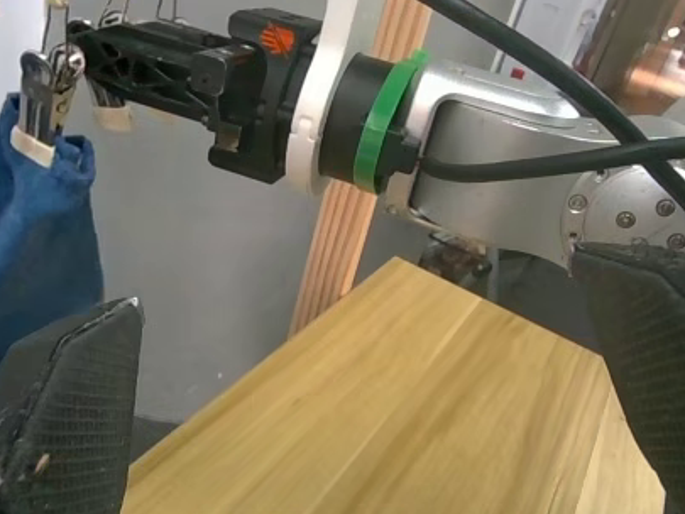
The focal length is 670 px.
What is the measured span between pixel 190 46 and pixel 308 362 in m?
0.288

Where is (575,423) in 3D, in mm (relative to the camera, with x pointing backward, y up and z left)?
(-508, -124, -173)

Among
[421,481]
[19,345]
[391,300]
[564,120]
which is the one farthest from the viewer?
[391,300]

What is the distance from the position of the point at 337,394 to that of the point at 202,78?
0.289 meters

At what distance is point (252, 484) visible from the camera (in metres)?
0.379

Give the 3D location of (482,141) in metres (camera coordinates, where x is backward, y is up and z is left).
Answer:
(-0.231, 0.039, -0.047)

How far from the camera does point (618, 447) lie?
49.8 centimetres

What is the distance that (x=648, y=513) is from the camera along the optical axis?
447mm

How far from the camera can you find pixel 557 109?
230mm

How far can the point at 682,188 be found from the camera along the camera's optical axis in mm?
199

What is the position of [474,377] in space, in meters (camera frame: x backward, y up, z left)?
(-0.528, -0.094, -0.102)

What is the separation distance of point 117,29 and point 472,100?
0.139m

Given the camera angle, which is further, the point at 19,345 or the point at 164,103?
the point at 164,103

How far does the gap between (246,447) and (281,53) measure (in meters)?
0.249

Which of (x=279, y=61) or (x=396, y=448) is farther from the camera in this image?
(x=396, y=448)

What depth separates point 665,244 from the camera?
0.219 meters

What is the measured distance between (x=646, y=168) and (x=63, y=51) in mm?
208

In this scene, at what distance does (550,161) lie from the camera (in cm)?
20.6

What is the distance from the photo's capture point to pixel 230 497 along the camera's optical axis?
0.367 meters

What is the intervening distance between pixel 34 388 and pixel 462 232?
195 mm

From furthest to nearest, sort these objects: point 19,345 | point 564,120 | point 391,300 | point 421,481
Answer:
point 391,300, point 421,481, point 564,120, point 19,345

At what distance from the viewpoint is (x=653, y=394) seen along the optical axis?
87 millimetres
